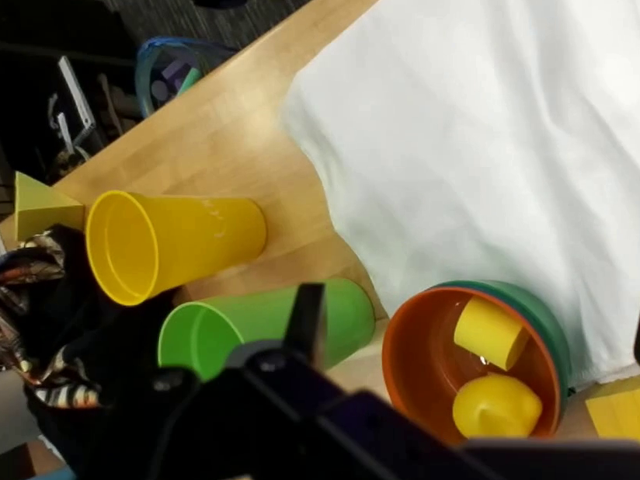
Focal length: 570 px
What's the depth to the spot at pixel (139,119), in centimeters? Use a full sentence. The spot at pixel (139,119) has a depth from the camera of 175.2 cm.
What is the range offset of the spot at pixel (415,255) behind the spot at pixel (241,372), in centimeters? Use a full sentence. The depth of the spot at pixel (415,255) minus the depth of the spot at pixel (241,372) comes out to 30.1 cm.
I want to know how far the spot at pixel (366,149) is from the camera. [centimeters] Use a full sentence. The camera sees the spot at pixel (366,149) at a depth of 43.3 cm.
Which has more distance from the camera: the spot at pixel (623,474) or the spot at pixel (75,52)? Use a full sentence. As for the spot at pixel (75,52) and the spot at pixel (623,474), the farther away is the spot at pixel (75,52).
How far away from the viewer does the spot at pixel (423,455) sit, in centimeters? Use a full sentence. The distance between the lens and the spot at pixel (423,455) is 8.1 cm.
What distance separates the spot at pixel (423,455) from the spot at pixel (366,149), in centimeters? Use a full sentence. As the crow flies, the spot at pixel (423,455) to the spot at pixel (366,149) is 36.6 cm.
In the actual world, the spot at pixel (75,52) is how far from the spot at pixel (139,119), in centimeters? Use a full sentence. The spot at pixel (75,52) and the spot at pixel (139,119) are 23.4 cm apart.
